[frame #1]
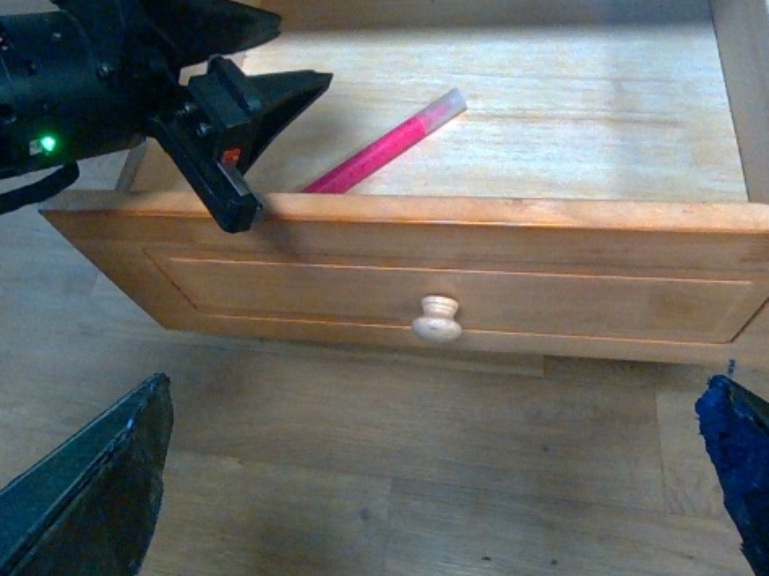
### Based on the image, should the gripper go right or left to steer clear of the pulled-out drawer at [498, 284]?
left

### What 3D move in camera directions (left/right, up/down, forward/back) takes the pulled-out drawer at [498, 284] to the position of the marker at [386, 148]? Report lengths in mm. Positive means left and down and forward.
(+49, -78, +104)

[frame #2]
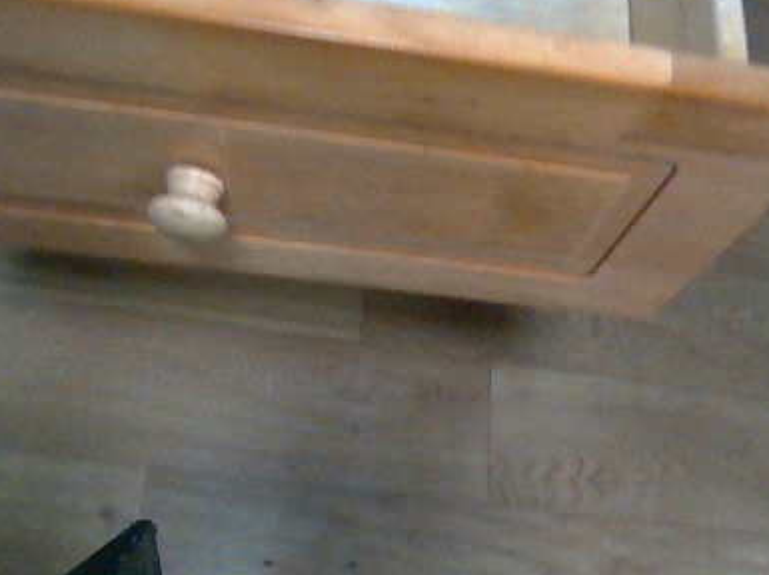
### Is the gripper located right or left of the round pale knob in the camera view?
right

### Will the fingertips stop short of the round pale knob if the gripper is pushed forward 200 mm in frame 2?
No

